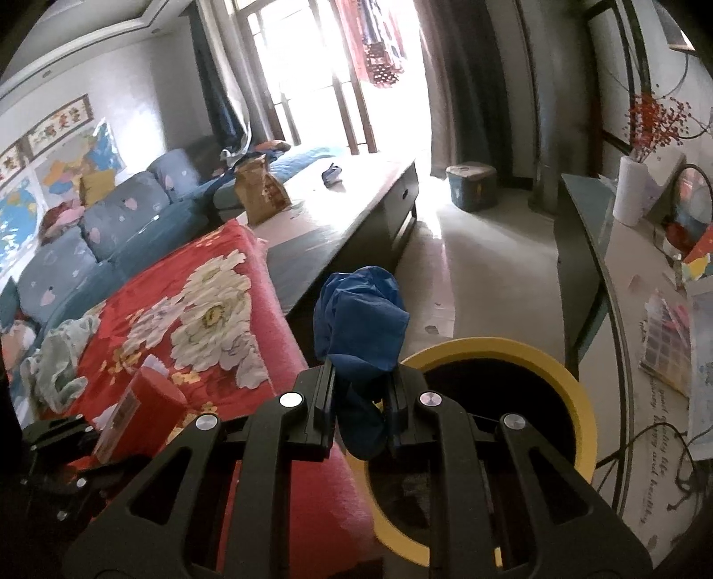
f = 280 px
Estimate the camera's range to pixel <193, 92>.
~2281 mm
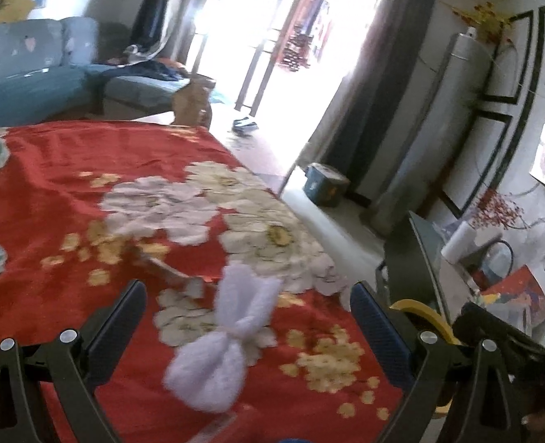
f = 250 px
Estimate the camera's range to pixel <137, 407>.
~127 mm
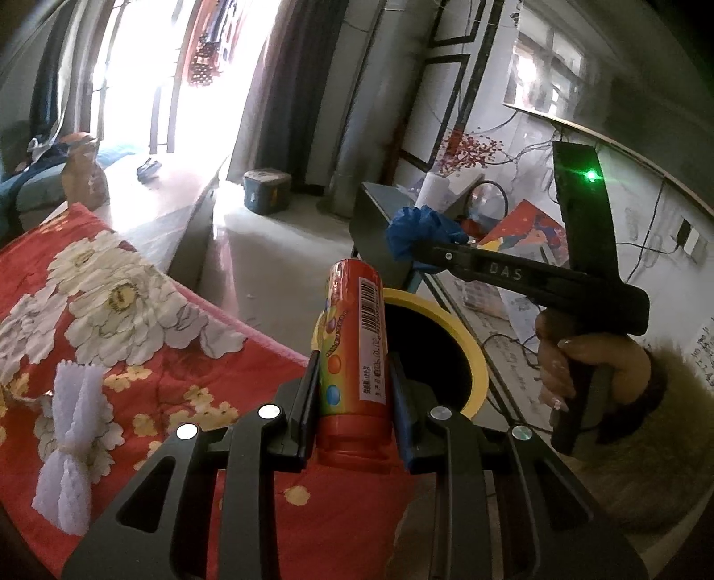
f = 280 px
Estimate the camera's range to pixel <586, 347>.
~121 mm
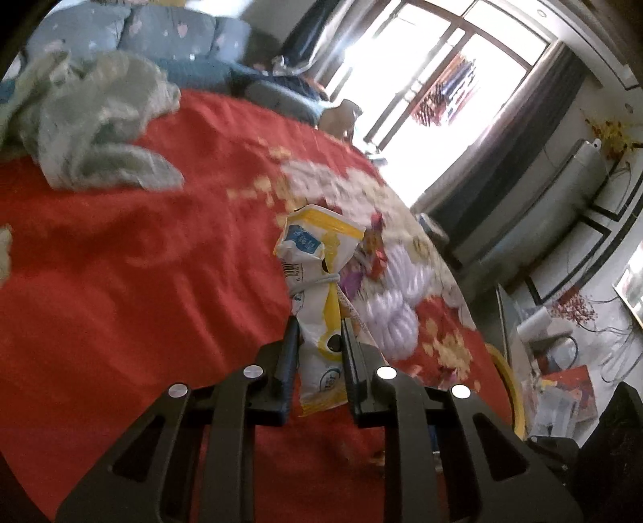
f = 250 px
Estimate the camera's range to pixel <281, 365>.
~80 mm
